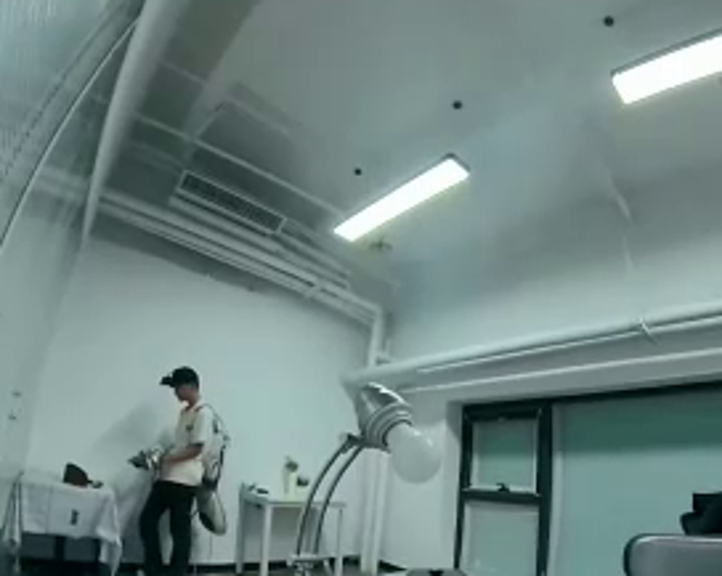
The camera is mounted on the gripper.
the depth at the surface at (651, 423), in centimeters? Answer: 242.6 cm
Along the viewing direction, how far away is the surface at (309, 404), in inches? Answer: 156.2 in
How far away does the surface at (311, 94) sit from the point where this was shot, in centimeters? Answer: 281.5 cm
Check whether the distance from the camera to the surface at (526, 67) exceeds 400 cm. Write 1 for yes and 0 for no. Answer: 0
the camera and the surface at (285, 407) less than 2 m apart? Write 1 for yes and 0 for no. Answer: 0
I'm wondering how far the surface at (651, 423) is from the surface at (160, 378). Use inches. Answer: 157.4 in
